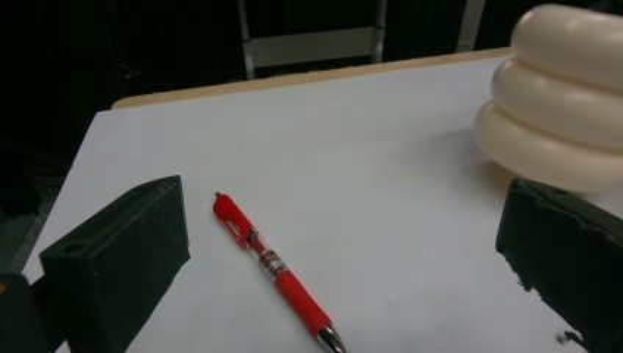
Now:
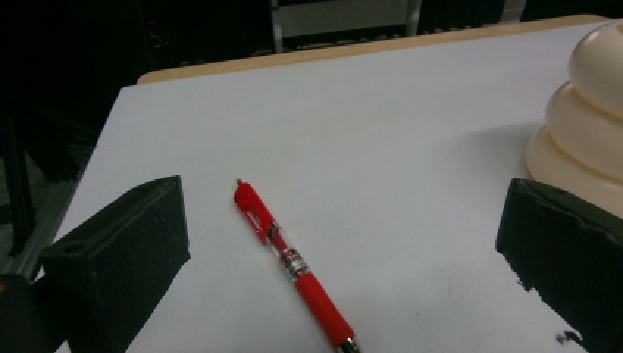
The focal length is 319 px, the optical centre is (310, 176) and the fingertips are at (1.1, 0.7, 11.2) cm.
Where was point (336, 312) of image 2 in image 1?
[313, 303]
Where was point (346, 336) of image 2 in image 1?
[323, 323]
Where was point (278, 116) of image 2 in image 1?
[253, 135]
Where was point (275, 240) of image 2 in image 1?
[254, 244]
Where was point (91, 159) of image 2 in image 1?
[66, 180]
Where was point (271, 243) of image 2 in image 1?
[250, 247]
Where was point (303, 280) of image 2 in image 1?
[281, 277]
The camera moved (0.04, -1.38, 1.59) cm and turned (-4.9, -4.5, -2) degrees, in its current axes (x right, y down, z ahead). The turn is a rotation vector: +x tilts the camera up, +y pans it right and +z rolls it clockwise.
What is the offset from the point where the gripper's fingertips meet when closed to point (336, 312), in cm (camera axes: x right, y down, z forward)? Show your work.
Same point in image 1: (313, 303)
Lens distortion: small
Without the rotation = (313, 303) rotated by (4.9, 4.5, 2) degrees = (334, 273)
Shift in y = 273 - 312 = -39 px
Pixels from centre = 273 - 176 = 97 px
Depth = (focal length · move down - pixels from centre · move ahead) / shift = (319 · (-1.38) - 97 · 1.59) / (-39) = (-440.22 - 154.23) / (-39) = -594.45 / (-39) = 15.2 cm
Right of the camera = (x - centre x) · depth / focal length = (336 - 310) · 15.2 / 319 = 1.2 cm
Down from the camera = (y - centre y) · depth / focal length = (312 - 176) · 15.2 / 319 = 6.5 cm
From the fingertips = (right, down, depth) - fingertips = (1.2, 6.5, 15.2) - (1.1, 0.7, 11.2) = (0.1, 5.8, 4.0) cm
Between the fingers? no
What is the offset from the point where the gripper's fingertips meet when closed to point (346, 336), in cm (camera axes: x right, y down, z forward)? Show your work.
Same point in image 1: (323, 323)
Lens distortion: small
Without the rotation = (323, 323) rotated by (4.9, 4.5, 2) degrees = (343, 293)
Shift in y = 293 - 336 = -43 px
Pixels from centre = 293 - 176 = 117 px
Depth = (focal length · move down - pixels from centre · move ahead) / shift = (319 · (-1.38) - 117 · 1.59) / (-43) = (-440.22 - 186.03) / (-43) = -626.25 / (-43) = 14.6 cm
Right of the camera = (x - centre x) · depth / focal length = (346 - 310) · 14.6 / 319 = 1.6 cm
Down from the camera = (y - centre y) · depth / focal length = (336 - 176) · 14.6 / 319 = 7.3 cm
From the fingertips = (right, down, depth) - fingertips = (1.6, 7.3, 14.6) - (1.1, 0.7, 11.2) = (0.5, 6.6, 3.4) cm
Between the fingers? no
